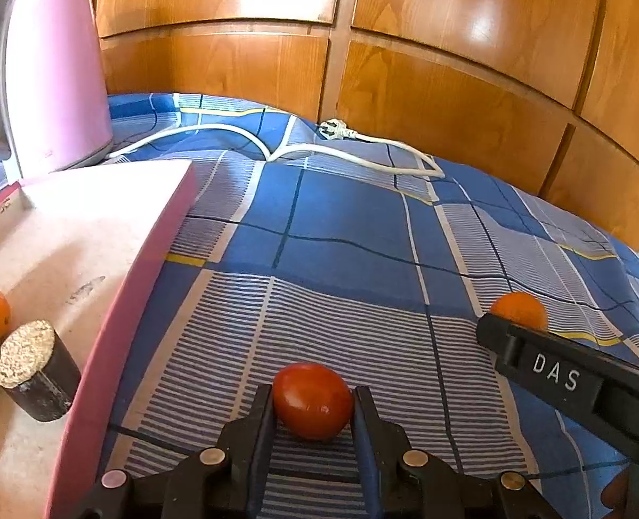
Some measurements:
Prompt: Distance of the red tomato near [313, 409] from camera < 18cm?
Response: yes

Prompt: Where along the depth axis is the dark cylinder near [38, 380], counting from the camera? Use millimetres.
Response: Roughly 78mm from the viewpoint.

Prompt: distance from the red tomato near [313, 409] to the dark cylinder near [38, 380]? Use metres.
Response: roughly 0.101m

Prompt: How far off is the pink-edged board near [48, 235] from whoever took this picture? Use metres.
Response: 0.182m.

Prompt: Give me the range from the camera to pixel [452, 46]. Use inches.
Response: Roughly 14.0in from the viewpoint.

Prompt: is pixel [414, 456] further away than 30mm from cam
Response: yes

